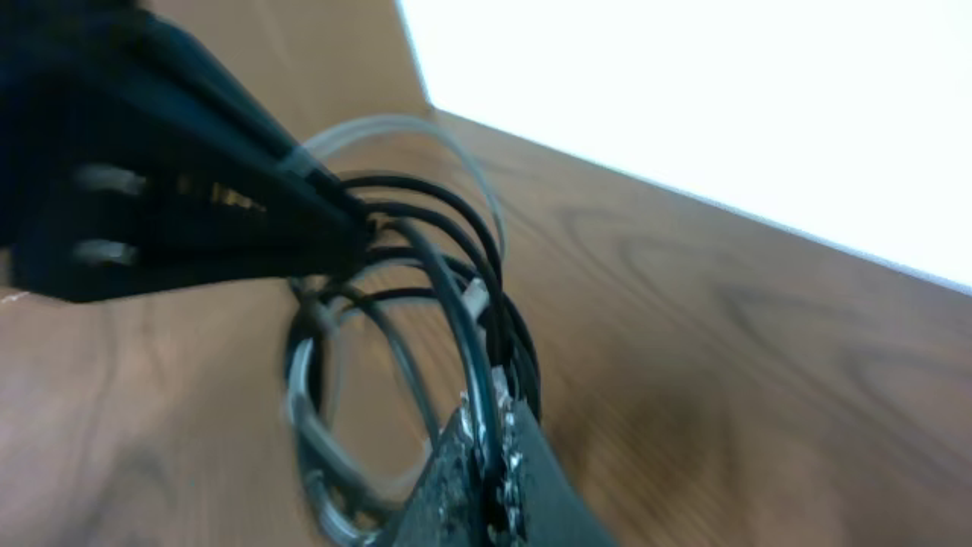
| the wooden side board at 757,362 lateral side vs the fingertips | right |
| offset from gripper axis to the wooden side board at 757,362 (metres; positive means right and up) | (0.189, -0.127) |
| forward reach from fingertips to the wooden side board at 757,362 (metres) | 0.211 |
